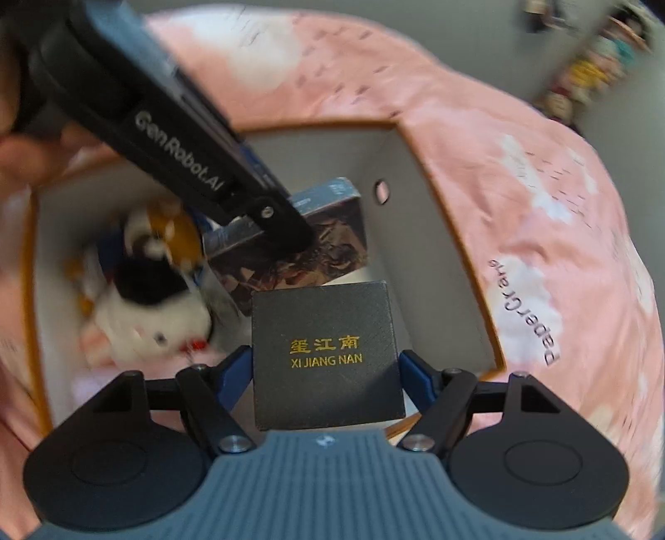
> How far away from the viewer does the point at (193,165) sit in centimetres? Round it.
About 8 cm from the camera.
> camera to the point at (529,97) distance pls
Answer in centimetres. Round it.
Roughly 136 cm.
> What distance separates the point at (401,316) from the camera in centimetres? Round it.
I'd estimate 30 cm.
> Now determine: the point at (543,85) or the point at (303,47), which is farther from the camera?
The point at (543,85) lies farther out.
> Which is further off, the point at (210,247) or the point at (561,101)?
The point at (561,101) lies farther out.
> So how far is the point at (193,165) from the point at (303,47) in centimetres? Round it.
roughly 40 cm
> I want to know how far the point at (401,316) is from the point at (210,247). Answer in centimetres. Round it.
It comes to 21 cm.
